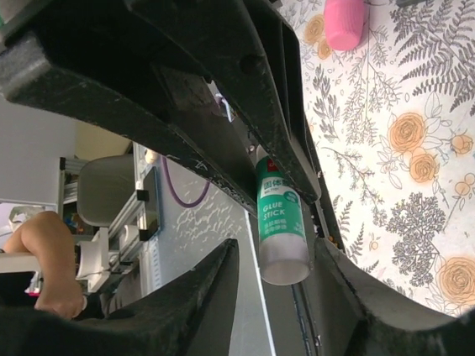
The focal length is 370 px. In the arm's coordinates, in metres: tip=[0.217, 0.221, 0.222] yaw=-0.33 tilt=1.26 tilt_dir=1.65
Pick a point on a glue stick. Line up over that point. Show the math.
Glue stick: at (283, 260)
Where the gripper would land: (276, 246)
Gap right in the picture ≈ 0.010 m
Gap up in the picture ≈ -0.006 m
Picture right, in the arm's axes = (cos(yaw), sin(yaw)) = (cos(-0.33), sin(-0.33)) = (0.946, -0.324)
Picture up, in the arm's axes = (-sin(yaw), cos(yaw)) = (0.324, 0.946)
Move = gap right × picture right + gap up × picture up = 0.010 × (0.946, -0.324) + (-0.006) × (0.324, 0.946) = (0.008, -0.009) m
Target = tip + move = (0.217, 0.221) + (0.008, -0.009) = (0.225, 0.212) m
Distance to move = √(0.008² + (-0.009)²) = 0.012 m
Lined up before moving (within 0.02 m)? 0.012 < 0.02, so yes
